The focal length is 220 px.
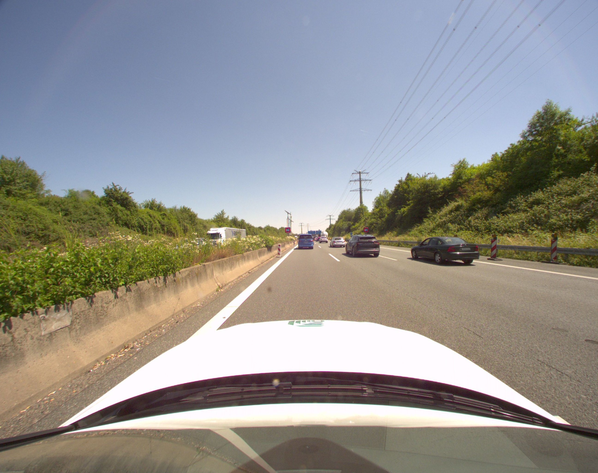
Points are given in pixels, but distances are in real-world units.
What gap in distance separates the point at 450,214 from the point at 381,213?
2753cm

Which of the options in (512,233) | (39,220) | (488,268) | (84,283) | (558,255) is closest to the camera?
(84,283)

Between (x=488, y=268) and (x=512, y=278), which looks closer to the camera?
(x=512, y=278)

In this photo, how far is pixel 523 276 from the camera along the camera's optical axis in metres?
7.89

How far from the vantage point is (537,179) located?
2156 cm

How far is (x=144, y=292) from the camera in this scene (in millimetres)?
3825

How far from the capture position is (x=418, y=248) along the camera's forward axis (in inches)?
542

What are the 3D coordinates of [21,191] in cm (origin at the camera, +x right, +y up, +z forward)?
(-2961, 449, 2349)

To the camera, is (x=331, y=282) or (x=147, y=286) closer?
(x=147, y=286)

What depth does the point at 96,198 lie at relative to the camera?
3335 centimetres

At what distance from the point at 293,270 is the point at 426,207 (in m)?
34.0

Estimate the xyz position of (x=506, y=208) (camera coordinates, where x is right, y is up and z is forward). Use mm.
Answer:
(20039, 2590, 22097)

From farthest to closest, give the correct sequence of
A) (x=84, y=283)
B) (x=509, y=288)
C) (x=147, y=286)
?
(x=509, y=288)
(x=147, y=286)
(x=84, y=283)

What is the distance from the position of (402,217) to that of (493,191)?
60.8ft

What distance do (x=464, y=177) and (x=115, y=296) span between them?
40.7 m

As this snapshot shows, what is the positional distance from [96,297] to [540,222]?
2442cm

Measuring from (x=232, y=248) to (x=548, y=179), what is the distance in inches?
1067

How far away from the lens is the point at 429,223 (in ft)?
105

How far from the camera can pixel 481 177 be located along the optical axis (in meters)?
28.5

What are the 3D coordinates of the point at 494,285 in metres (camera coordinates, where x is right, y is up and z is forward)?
(5.59, -1.44, 6.56)

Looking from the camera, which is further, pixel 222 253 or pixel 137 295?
pixel 222 253

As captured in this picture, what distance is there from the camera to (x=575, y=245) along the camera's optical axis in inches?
434

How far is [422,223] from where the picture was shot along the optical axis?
38.6 metres
